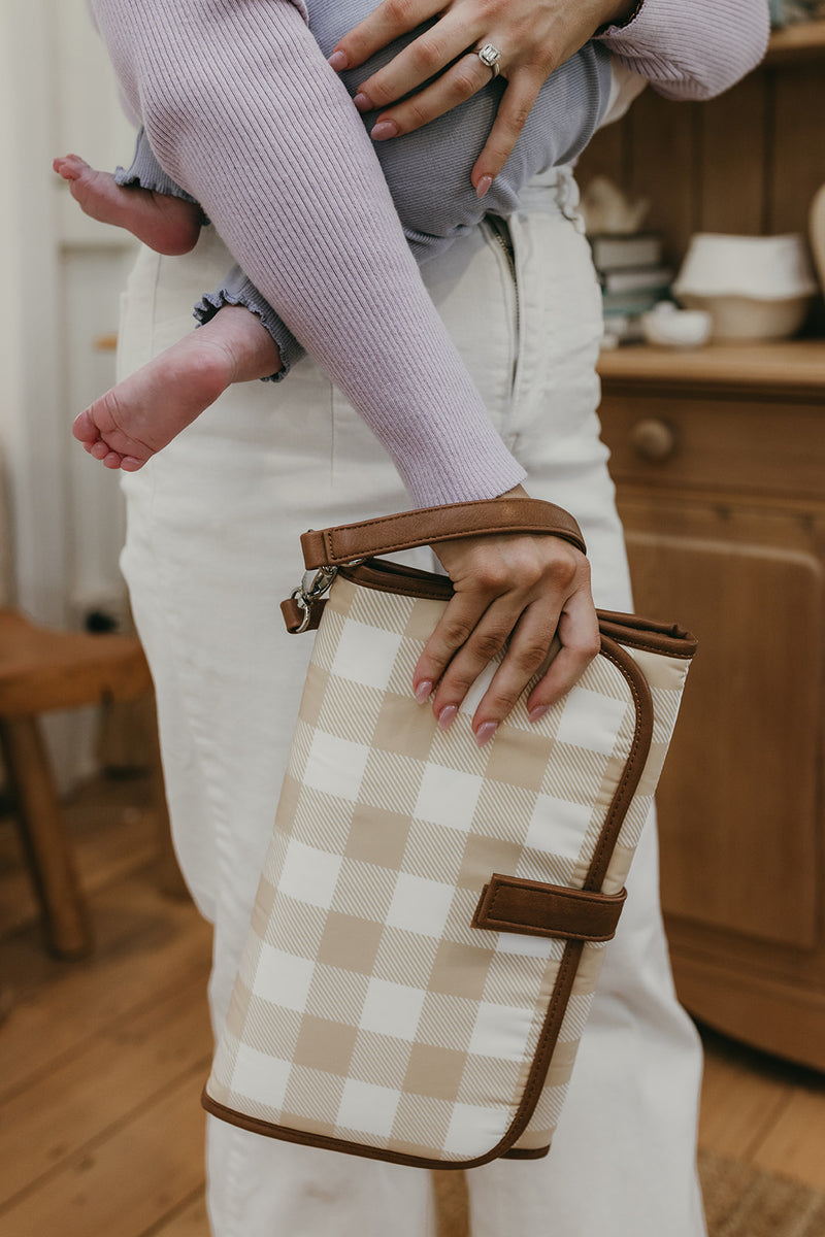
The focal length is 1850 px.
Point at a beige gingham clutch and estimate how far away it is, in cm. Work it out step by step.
Position in the image: (435, 871)
Edges: (376, 1152), (520, 500)
Span in pixels = √((520 − 376)² + (1152 − 500)²) = 668 px
Physical span ≈ 33.0 cm
Distance = focal length × physical span ÷ span in pixels = 1850 × 33.0 ÷ 668 = 91.4 cm
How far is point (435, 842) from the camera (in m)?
0.901
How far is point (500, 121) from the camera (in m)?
0.870
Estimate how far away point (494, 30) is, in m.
0.861
